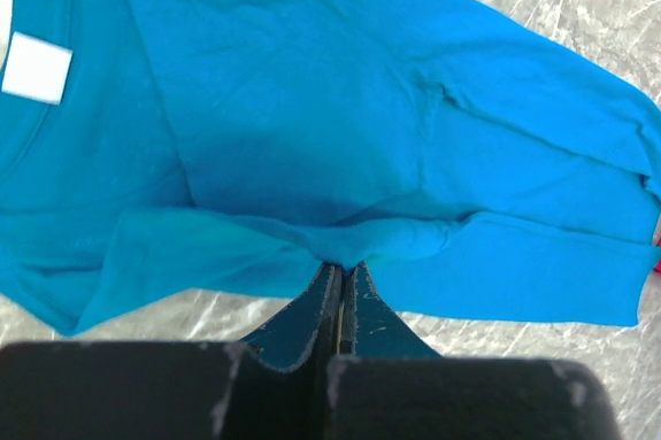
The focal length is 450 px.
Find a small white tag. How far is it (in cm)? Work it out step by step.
Pixel: (37, 67)
Edges: (29, 97), (43, 42)
Apparent span = √((43 - 29)² + (97 - 42)²) = 57 px
Real span ≈ 2.7 cm
Distance from the camera = focal length · real span / apparent span = 450 · 2.7 / 57 = 21.3 cm
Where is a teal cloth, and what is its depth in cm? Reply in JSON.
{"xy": [284, 105], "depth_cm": 27.6}
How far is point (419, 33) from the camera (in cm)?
30.6
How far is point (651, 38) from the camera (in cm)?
44.2
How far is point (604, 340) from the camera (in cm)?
54.3
